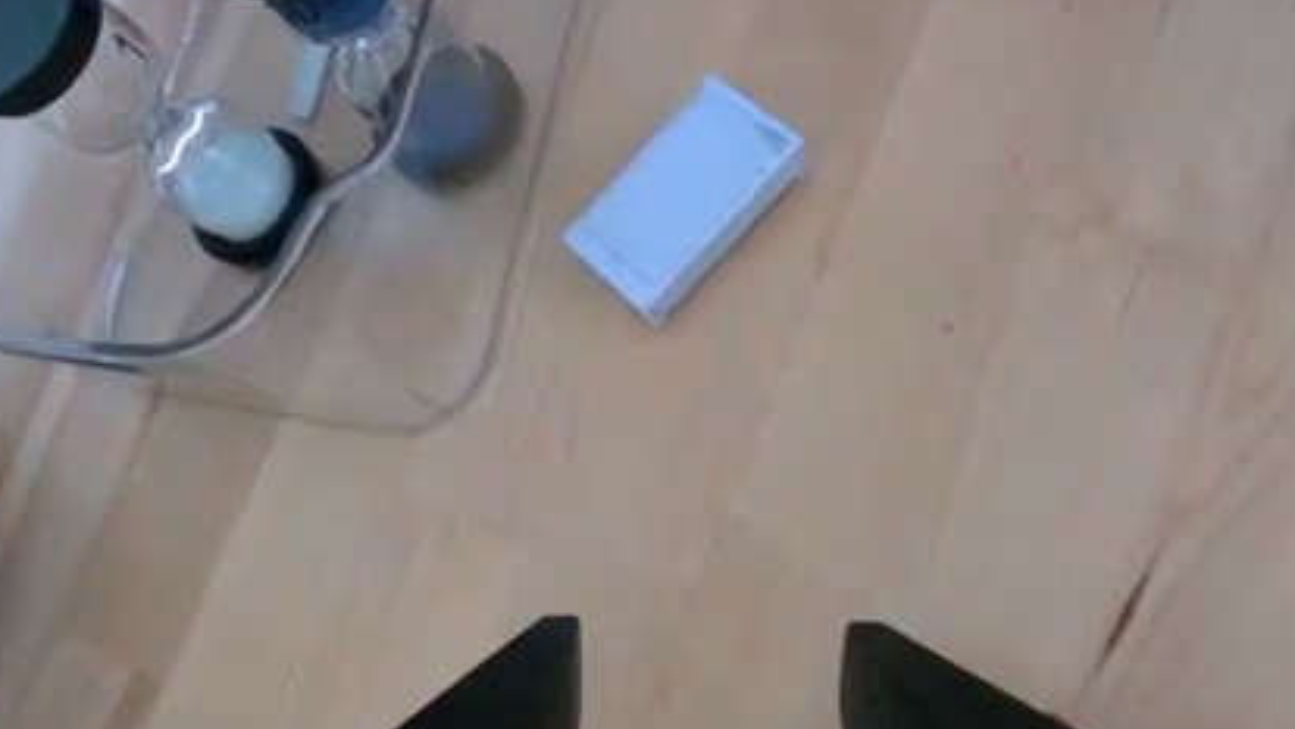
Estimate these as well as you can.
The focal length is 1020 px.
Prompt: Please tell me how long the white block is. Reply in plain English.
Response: It's 6.3 centimetres long.

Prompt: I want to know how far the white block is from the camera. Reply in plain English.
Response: That's 27.3 centimetres.

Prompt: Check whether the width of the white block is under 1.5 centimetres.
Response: no

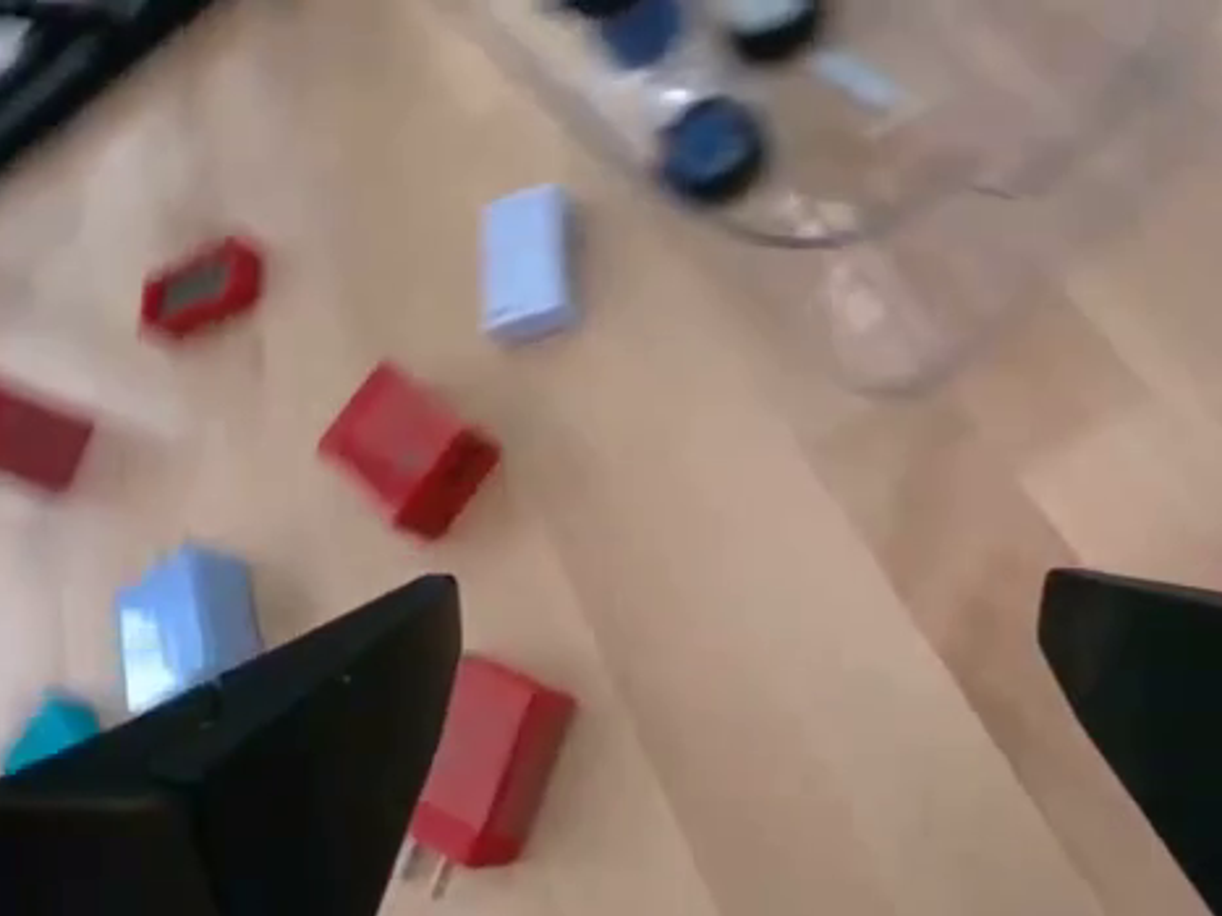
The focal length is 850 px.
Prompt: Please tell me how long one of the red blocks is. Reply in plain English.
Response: It's 6.1 centimetres long.

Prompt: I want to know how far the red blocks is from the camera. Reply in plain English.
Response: That's 30.9 centimetres.

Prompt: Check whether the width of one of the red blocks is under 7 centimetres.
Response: yes

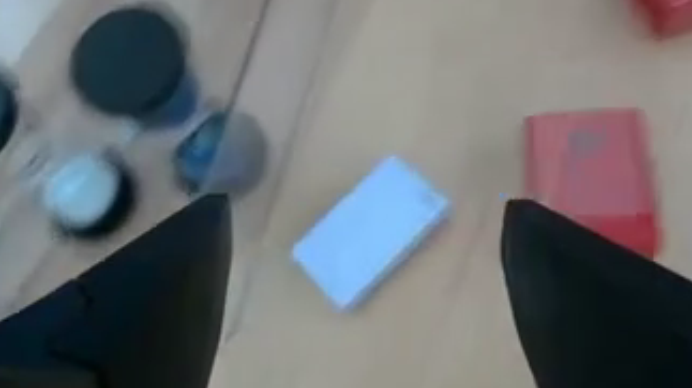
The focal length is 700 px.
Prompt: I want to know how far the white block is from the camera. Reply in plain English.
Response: That's 29.1 centimetres.

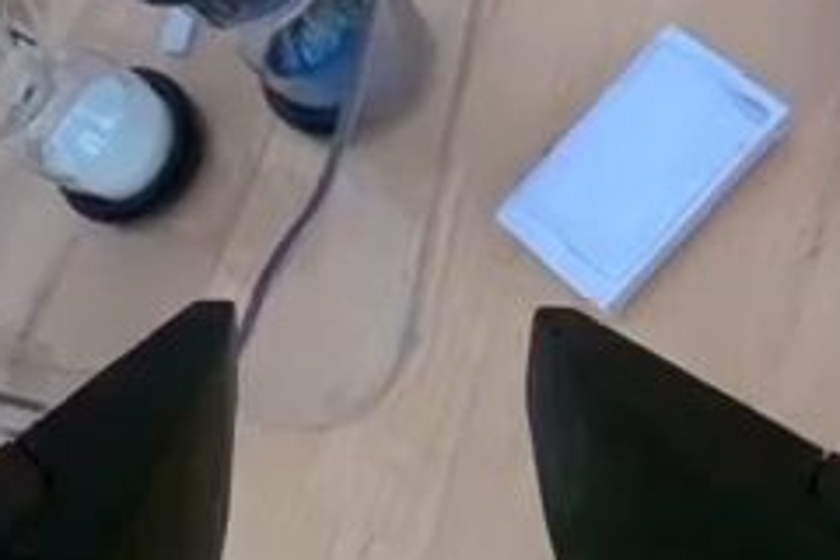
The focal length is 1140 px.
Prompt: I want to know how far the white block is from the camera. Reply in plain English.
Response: That's 25.8 centimetres.

